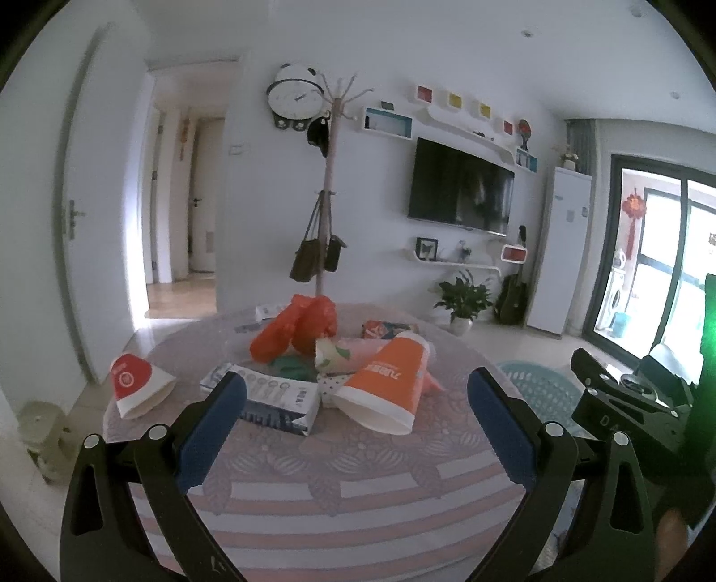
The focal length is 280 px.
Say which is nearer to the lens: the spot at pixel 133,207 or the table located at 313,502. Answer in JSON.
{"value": "table located at 313,502"}

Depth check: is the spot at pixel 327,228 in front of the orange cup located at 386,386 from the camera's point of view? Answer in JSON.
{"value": false}

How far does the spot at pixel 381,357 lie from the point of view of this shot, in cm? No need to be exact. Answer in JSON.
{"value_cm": 34}

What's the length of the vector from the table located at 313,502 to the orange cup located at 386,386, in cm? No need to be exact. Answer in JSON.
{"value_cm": 15}

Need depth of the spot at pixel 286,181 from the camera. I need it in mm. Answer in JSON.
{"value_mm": 1673}

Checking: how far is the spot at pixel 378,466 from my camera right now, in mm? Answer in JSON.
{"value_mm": 254}

